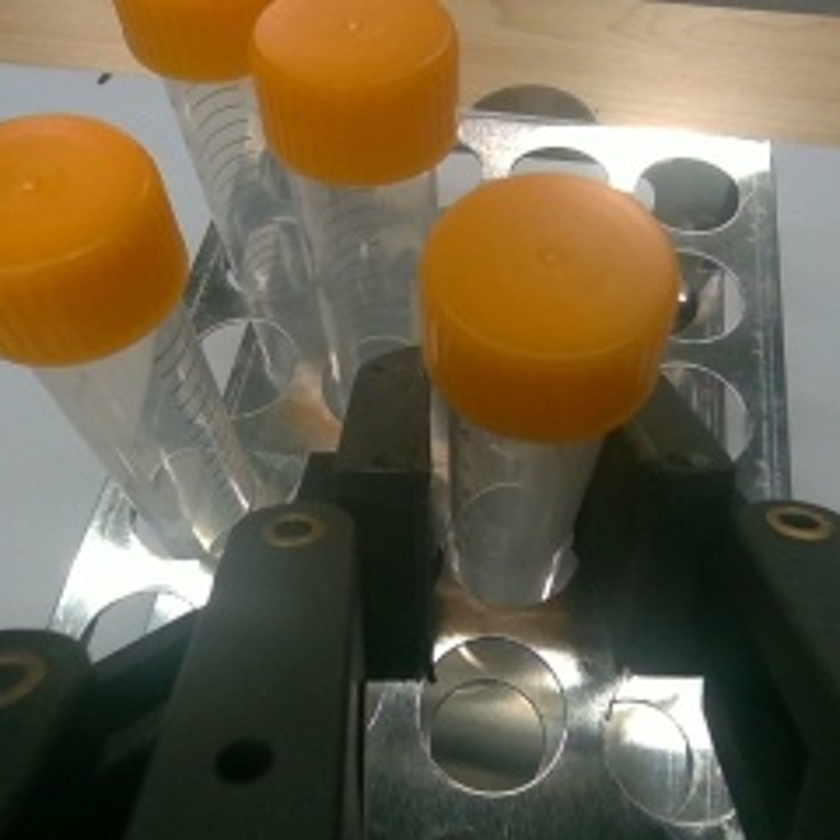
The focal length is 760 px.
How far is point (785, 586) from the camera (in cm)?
6.3
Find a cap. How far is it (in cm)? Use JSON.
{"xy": [351, 57], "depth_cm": 7.4}
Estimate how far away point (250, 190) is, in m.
0.108
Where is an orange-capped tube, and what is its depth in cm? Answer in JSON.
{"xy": [36, 218], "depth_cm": 6.3}
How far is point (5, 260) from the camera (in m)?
0.061
